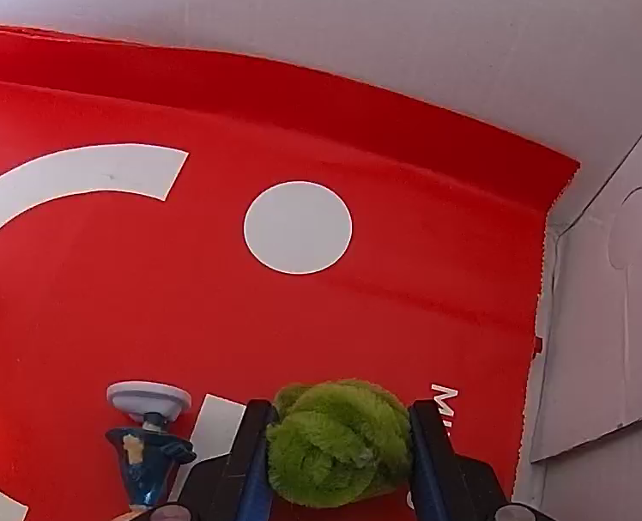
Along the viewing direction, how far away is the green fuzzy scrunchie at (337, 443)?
About 3.9 inches
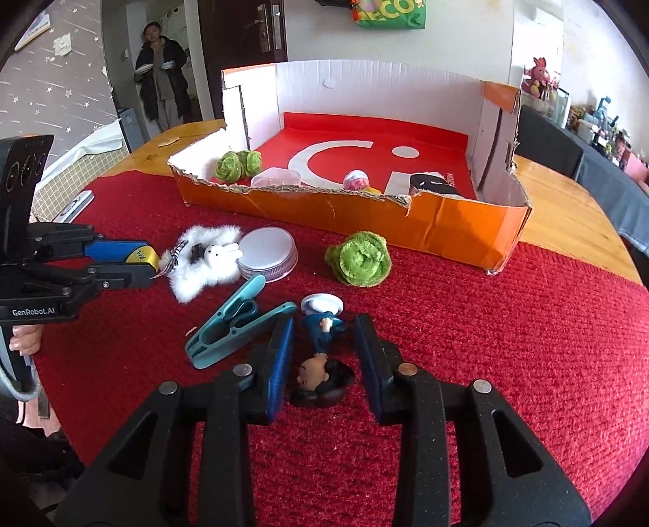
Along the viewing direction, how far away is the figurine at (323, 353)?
About 4.1 inches
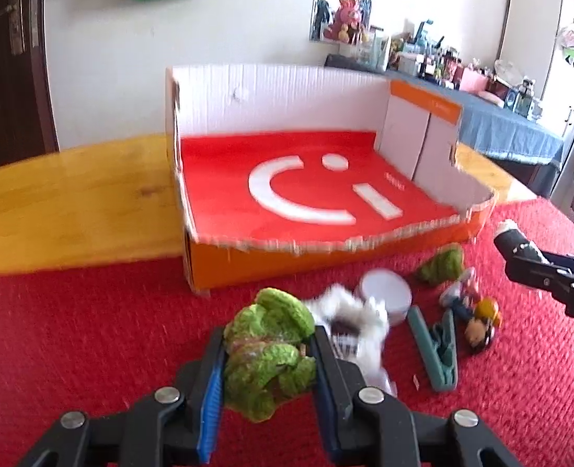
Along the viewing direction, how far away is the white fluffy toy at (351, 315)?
About 7.2 inches
